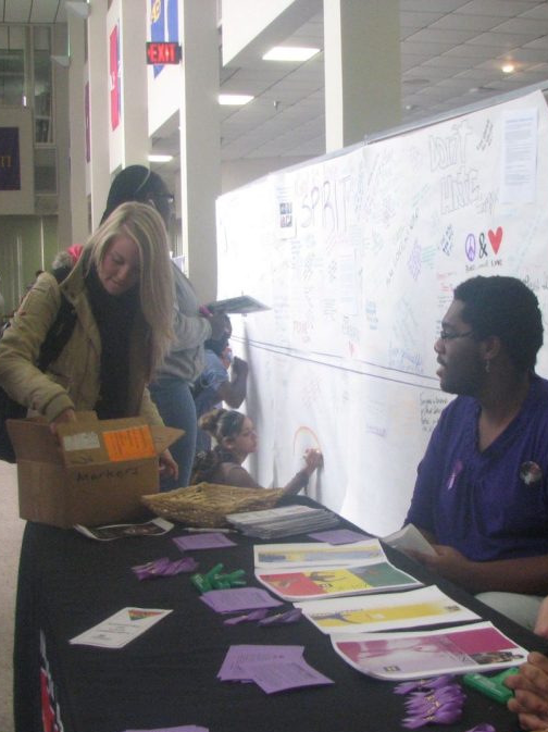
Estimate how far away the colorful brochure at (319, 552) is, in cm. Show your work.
Edges: (253, 558), (384, 551)
Real size: about 26.9 cm
Size in pixels = sqrt((384 - 253)^2 + (558 - 551)^2) = 131 px
Focal length: about 1040 px
Depth = focal length * real size / size in pixels = 1040 * 26.9 / 131 = 213.6 cm
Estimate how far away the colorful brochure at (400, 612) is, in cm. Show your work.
Edges: (299, 605), (479, 618)
Real size: about 30.0 cm
Size in pixels = sqrt((479 - 299)^2 + (618 - 605)^2) = 180 px
Depth = focal length * real size / size in pixels = 1040 * 30.0 / 180 = 173.3 cm
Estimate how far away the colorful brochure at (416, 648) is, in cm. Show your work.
Edges: (346, 663), (520, 646)
Real size: about 25.5 cm
Size in pixels = sqrt((520 - 346)^2 + (663 - 646)^2) = 175 px
Depth = focal length * real size / size in pixels = 1040 * 25.5 / 175 = 151.5 cm
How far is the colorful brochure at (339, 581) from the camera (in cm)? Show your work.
Edges: (266, 589), (410, 574)
Real size: about 26.6 cm
Size in pixels = sqrt((410 - 266)^2 + (589 - 574)^2) = 145 px
Depth = focal length * real size / size in pixels = 1040 * 26.6 / 145 = 190.8 cm
